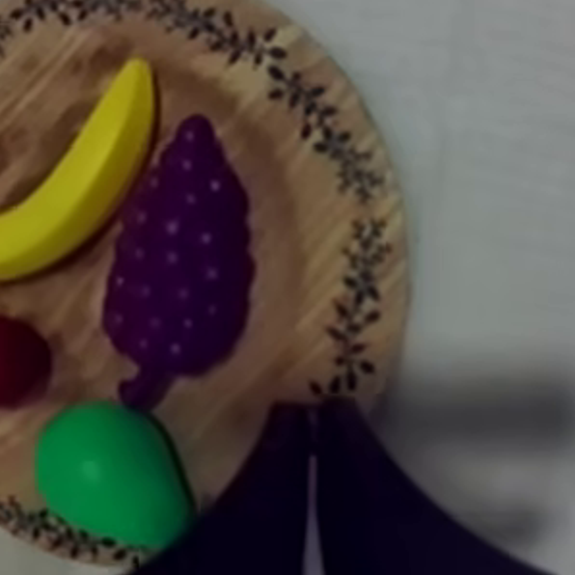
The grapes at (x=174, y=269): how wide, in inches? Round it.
3 inches

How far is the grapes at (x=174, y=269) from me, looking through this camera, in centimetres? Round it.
33 centimetres

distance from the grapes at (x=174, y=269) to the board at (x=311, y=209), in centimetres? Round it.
8 centimetres

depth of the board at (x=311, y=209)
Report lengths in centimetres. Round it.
36 centimetres

